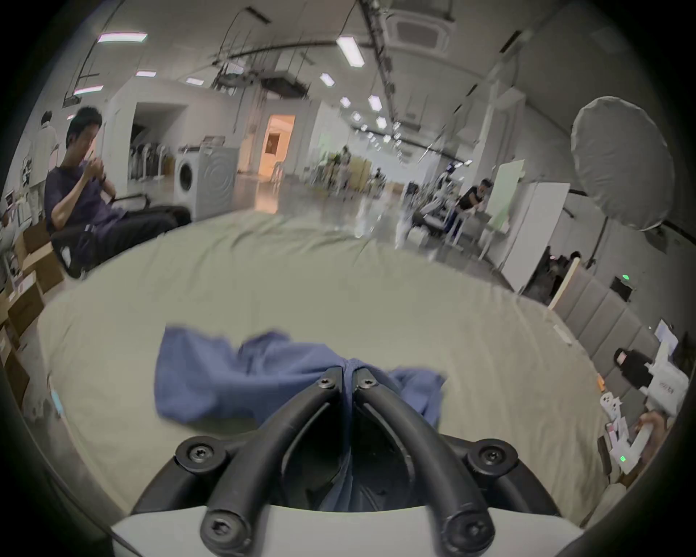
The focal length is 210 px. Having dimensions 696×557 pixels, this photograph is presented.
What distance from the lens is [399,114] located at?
558.7 cm

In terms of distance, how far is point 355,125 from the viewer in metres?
5.969

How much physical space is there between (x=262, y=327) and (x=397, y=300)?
1.251 feet

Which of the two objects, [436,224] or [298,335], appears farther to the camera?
[436,224]

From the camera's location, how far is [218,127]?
182.12 inches

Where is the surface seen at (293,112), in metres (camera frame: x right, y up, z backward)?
(-1.832, 5.551, -5.255)

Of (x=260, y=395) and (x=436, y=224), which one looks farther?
(x=436, y=224)

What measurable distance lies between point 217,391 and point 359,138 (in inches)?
306.75

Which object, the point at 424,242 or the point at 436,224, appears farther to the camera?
the point at 436,224

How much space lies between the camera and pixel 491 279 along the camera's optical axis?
2729 mm

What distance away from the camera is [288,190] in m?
4.704

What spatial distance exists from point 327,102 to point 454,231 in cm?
609.8

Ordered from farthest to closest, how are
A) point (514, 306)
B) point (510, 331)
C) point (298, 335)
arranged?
point (514, 306), point (510, 331), point (298, 335)

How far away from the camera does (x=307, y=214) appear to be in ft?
10.486

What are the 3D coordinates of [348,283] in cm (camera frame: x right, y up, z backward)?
(0.0, -1.3, -60.2)

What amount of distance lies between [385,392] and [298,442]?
0.040 meters

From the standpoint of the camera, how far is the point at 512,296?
0.901 metres

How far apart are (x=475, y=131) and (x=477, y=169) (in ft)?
6.453

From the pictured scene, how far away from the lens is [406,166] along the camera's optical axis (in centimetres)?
617.3

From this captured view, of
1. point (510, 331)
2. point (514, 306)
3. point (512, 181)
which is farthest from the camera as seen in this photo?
point (512, 181)

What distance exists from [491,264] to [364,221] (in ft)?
8.669

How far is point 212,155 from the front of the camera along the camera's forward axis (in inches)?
63.24

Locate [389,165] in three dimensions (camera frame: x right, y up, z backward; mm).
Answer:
(1396, 3865, -6280)
